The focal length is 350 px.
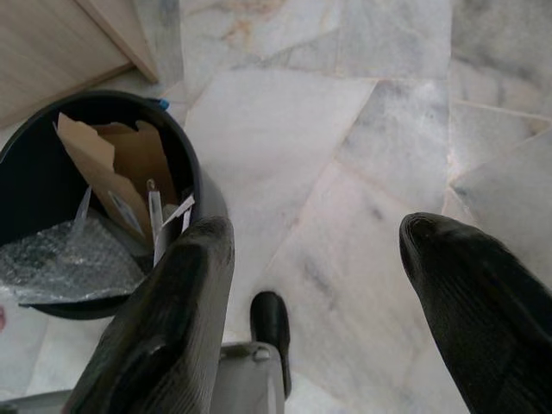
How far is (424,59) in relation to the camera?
2.215 feet

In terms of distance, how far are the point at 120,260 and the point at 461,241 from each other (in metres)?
0.479

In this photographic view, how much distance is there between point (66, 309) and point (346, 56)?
628 millimetres

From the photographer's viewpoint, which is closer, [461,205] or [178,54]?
[461,205]

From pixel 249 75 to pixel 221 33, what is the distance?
0.349 feet

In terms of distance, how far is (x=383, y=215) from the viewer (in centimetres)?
64.7

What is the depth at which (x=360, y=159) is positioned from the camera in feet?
2.172

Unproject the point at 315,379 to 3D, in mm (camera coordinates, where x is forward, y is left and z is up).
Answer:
(616, -73, -310)

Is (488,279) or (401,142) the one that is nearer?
(488,279)

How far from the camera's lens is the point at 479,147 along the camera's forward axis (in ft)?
2.148

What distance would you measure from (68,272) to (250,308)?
32.1 cm

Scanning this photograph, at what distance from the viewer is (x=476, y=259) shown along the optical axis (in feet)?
0.215

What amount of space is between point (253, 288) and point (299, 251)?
11.0 centimetres

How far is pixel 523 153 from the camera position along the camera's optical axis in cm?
64.9

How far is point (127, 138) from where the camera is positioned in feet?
1.532

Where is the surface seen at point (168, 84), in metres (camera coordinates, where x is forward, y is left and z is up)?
(0.745, 0.224, 0.256)

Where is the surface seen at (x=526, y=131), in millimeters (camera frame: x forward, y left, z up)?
(653, -474, 136)

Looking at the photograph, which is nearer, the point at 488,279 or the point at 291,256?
the point at 488,279

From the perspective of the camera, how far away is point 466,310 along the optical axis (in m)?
0.068

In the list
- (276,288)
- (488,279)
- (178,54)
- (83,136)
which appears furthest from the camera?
(178,54)

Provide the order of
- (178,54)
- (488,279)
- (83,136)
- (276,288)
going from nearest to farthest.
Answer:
(488,279) < (83,136) < (276,288) < (178,54)

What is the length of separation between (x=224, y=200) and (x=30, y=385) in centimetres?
50.6

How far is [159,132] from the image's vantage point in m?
0.479
